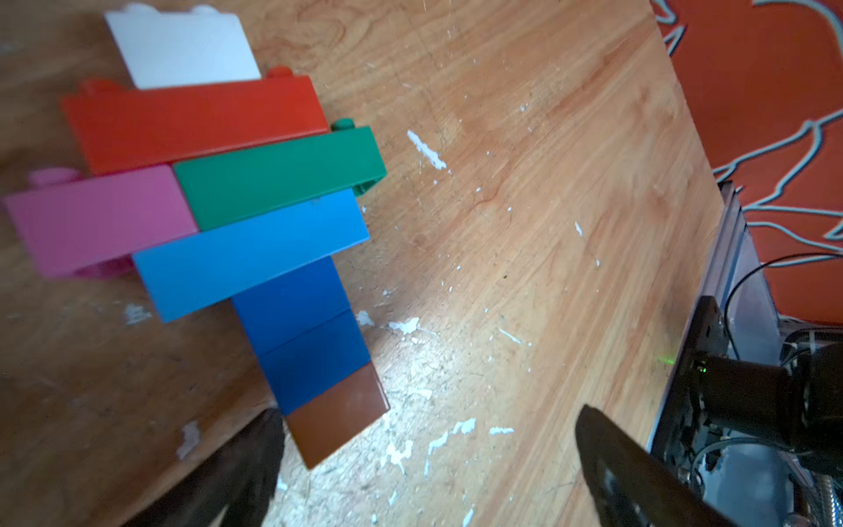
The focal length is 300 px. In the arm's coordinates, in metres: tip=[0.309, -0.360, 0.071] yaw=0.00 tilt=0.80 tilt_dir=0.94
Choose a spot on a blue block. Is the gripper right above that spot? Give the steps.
Blue block: pixel (256, 218)
Spot straight below the gripper: (393, 399)
Offset right in the image ≈ -0.051 m
Offset up in the image ≈ 0.060 m
Image right, in the arm's axes = (cos(yaw), sin(yaw)) = (cos(0.00), sin(0.00)) = (1.000, 0.000)
Image up, in the arm's axes = (-sin(yaw), cos(yaw)) = (0.000, 1.000)
Move = offset right × image right + offset up × image up = -0.051 × (1.000, 0.000) + 0.060 × (0.000, 1.000) = (-0.051, 0.060) m
Target = tip + move = (0.309, -0.360) + (-0.051, 0.060) = (0.258, -0.300) m
Distance to move = √((-0.051)² + 0.060²) = 0.079 m
Lined up (within 0.02 m)? 0.079 ≥ 0.02, so no
